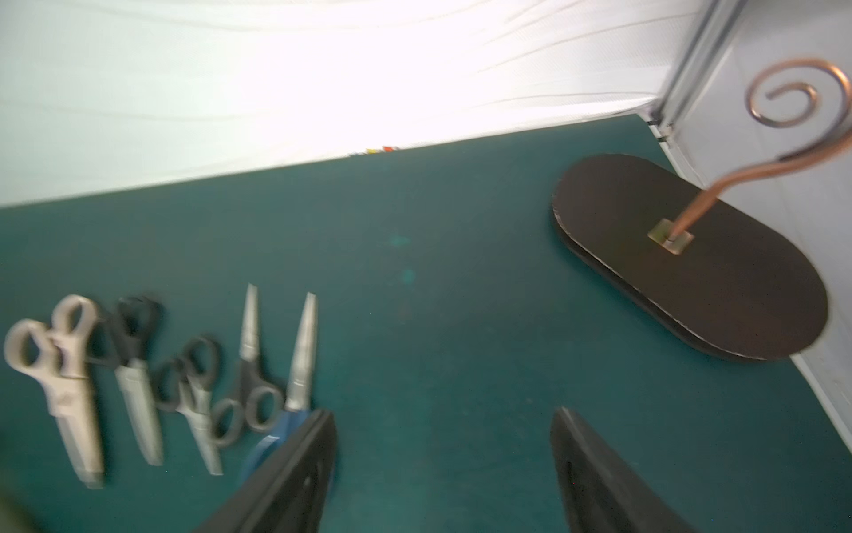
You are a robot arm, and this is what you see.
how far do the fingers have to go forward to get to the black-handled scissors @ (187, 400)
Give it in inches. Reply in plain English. Only counting the approach direction, the black-handled scissors @ (187, 400) is forward of the fingertip plane by 4.9 inches.
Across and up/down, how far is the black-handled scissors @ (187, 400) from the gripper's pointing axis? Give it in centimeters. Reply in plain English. Aligning the claw with the black-handled scissors @ (187, 400) in the gripper's own frame takes 22.1 centimeters left and 13.7 centimeters down.
